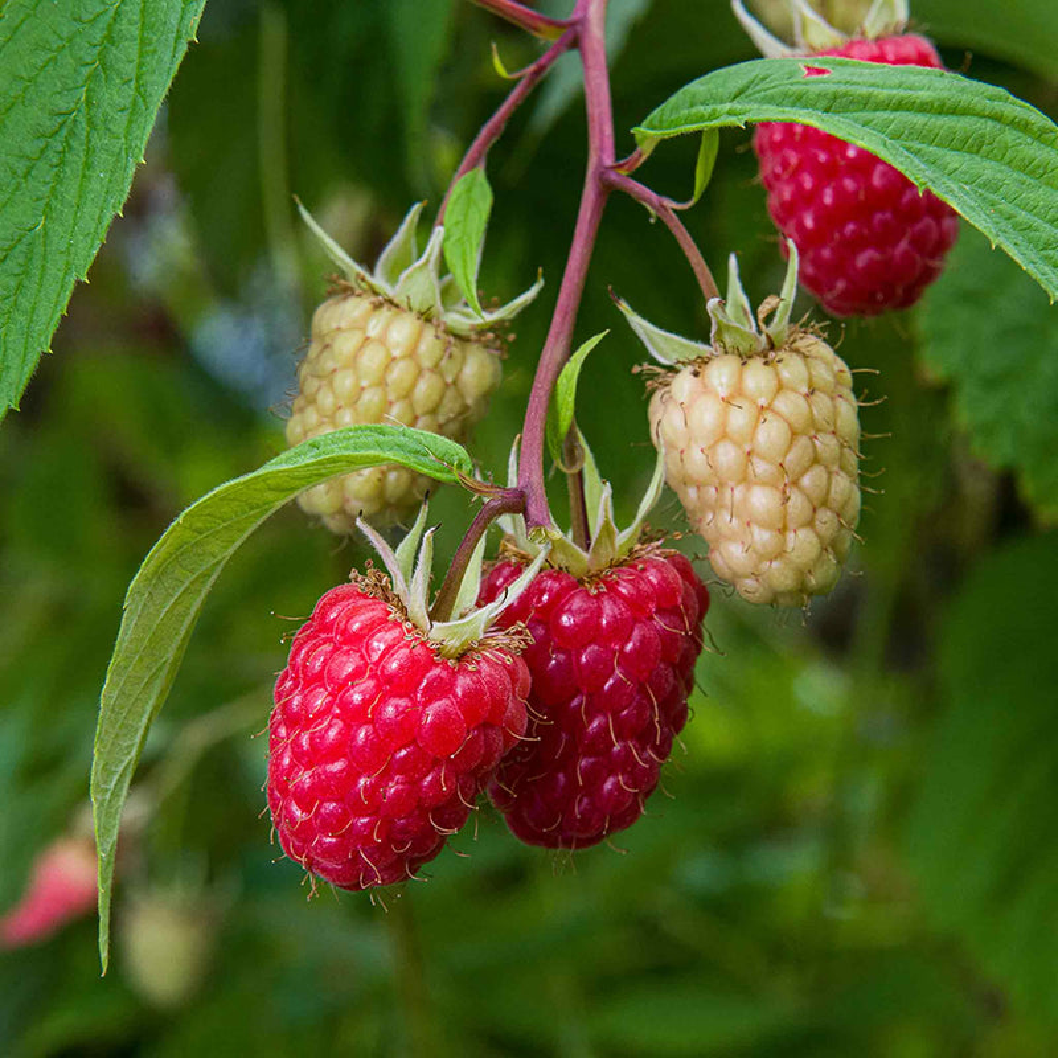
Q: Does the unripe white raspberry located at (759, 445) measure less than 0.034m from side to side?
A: yes
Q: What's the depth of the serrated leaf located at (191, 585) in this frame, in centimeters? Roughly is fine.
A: The depth is 15cm.
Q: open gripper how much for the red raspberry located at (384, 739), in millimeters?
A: That'd be about 21mm.
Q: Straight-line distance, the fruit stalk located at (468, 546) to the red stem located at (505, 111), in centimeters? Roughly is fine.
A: 4cm or so.
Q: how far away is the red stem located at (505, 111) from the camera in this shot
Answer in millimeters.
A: 178mm or so.
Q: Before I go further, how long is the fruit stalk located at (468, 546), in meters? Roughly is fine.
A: Roughly 0.01m at its longest.
